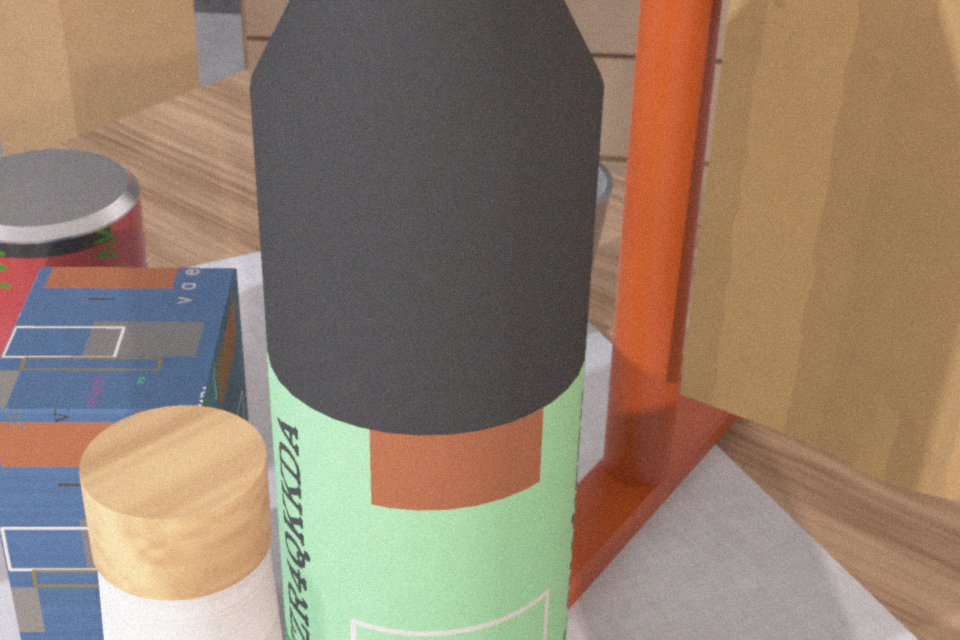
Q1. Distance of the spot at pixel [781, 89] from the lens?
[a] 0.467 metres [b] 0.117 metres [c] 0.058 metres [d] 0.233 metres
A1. a

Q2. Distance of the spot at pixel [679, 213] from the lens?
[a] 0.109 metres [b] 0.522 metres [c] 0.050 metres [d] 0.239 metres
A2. b

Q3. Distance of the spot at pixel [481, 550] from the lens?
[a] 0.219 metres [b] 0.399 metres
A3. b

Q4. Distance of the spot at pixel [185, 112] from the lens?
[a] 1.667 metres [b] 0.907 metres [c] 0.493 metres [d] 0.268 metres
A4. b

